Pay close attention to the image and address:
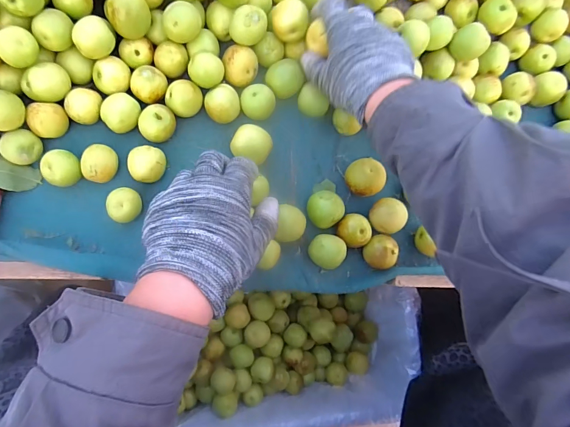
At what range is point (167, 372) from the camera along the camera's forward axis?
203mm

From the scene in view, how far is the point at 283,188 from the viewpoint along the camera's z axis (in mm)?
400

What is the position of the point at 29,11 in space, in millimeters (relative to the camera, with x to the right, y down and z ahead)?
(-225, -178, 303)

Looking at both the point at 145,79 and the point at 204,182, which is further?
the point at 145,79

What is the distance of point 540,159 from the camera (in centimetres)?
22.7

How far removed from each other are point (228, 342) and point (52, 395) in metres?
0.379

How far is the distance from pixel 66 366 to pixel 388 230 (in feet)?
1.042

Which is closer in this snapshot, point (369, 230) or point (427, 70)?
point (369, 230)

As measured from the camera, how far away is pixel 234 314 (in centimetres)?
54.1

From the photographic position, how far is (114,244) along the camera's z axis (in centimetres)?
35.9

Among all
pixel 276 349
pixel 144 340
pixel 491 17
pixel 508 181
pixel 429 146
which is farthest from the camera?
pixel 276 349

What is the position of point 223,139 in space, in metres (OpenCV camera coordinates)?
(-0.068, -0.081, 0.393)

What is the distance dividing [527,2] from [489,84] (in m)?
0.111

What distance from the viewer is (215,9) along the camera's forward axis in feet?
1.227

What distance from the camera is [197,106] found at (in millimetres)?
372

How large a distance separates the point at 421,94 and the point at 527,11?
0.288 metres

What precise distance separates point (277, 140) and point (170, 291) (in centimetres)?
23.3

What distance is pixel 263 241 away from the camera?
10.66 inches

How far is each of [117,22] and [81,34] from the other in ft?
0.113

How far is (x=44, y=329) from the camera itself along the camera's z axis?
0.213 meters

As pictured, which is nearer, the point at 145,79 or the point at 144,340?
the point at 144,340

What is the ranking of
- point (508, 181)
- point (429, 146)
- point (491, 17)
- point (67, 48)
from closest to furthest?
1. point (508, 181)
2. point (429, 146)
3. point (67, 48)
4. point (491, 17)

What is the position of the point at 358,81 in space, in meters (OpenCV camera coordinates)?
(0.061, -0.113, 0.315)
